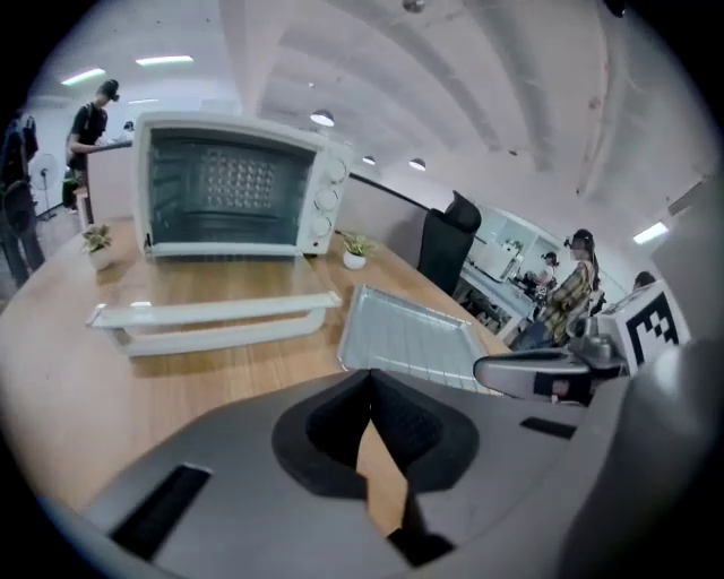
Which is the closer of the two, the spot at (479, 152) or the spot at (328, 372)?
Answer:
the spot at (328, 372)
Now determine: the spot at (320, 365) or the spot at (223, 244), which is farther from the camera?
Answer:
the spot at (223, 244)
Range to the spot at (242, 381), in mm?
Answer:
147 millimetres
How far is the spot at (345, 178) from where the picture was taken, in mm?
Answer:
336 millimetres
Estimate the camera's range to the spot at (236, 321). (Unit: mm)
Answer:
202 millimetres
For the log: distance between the spot at (345, 178) and the spot at (223, 244), in mm?
Answer:
295 millimetres
